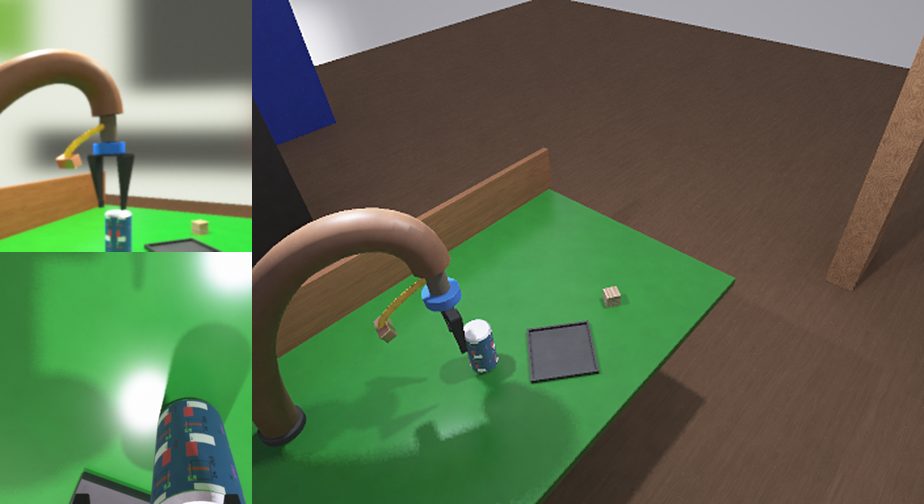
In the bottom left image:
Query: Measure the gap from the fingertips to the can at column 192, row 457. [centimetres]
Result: Around 5.9 centimetres.
